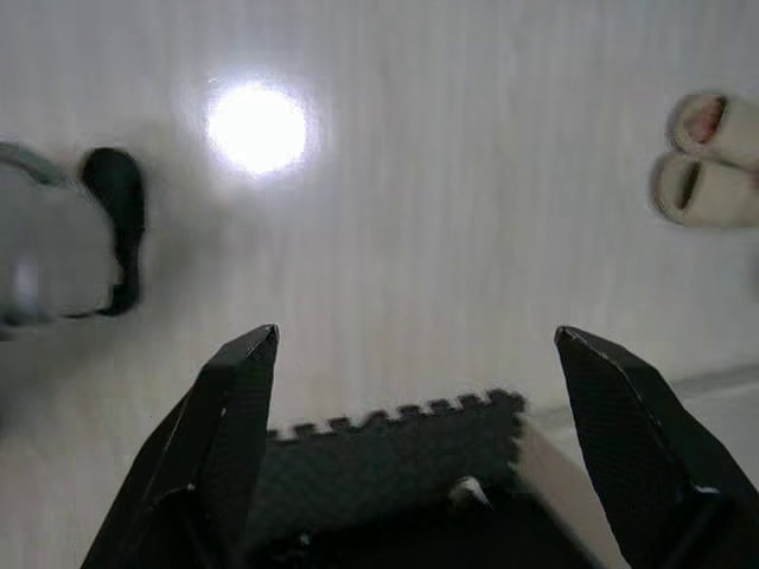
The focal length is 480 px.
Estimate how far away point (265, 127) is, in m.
0.61
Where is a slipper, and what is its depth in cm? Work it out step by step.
Pixel: (696, 192)
Edges: (704, 225), (707, 161)
Size in pixels = √((707 - 704)² + (225 - 161)²) = 64 px
True size ≈ 10.6 cm
Depth = focal length · true size / size in pixels = 480 · 10.6 / 64 = 79.5 cm
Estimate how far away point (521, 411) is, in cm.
82.5
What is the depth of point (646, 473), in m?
0.07
